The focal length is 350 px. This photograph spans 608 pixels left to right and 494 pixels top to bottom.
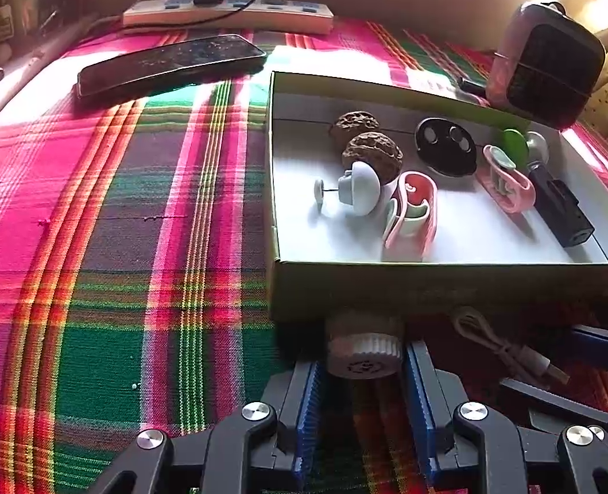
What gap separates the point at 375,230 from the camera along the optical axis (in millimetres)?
167

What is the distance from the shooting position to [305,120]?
0.217 metres

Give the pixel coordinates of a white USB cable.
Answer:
(506, 346)

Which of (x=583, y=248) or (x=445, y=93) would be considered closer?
(x=583, y=248)

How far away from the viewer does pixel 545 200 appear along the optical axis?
19.6 centimetres

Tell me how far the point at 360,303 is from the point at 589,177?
22.3 centimetres

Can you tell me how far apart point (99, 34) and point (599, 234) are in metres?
0.545

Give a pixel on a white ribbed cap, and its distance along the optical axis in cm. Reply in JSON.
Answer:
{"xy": [363, 352], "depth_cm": 10.3}

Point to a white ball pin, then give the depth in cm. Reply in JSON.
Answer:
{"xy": [359, 188], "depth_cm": 15.6}

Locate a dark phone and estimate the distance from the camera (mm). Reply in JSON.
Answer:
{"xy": [173, 65], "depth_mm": 240}

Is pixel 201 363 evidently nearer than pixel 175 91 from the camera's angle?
Yes

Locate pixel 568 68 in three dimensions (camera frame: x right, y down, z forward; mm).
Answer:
(251, -182, 243)

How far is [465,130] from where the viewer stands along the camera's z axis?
208mm

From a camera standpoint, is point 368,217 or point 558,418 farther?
point 368,217

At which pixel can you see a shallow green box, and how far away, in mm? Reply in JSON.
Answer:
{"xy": [419, 286], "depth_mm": 119}

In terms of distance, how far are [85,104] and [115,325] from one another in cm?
18.5

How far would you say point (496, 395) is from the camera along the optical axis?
121mm

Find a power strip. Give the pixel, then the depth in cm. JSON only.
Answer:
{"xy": [292, 19], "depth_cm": 34.8}

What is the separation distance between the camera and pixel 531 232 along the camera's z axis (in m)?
0.188

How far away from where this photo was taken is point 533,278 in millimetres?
125

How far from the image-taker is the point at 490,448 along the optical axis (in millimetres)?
58

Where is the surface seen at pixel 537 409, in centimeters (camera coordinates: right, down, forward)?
(8.0, 5.8, 9.5)

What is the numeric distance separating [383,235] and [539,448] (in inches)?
4.76
